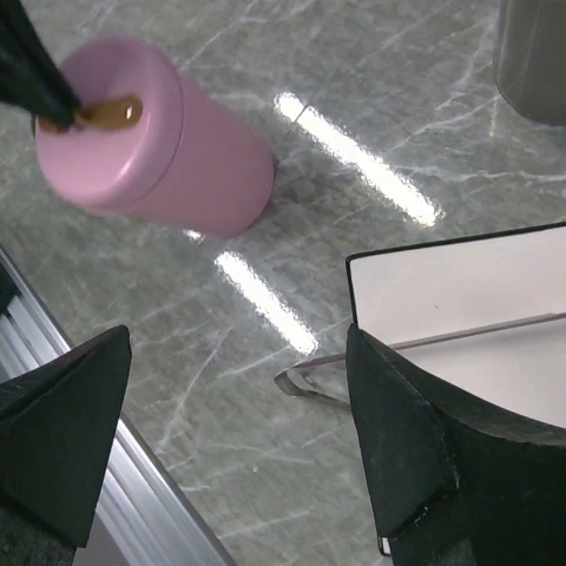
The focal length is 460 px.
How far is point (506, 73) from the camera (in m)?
0.300
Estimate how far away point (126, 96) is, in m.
0.264
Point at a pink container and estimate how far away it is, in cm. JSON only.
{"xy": [189, 168], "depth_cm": 29.0}
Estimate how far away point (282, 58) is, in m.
0.402
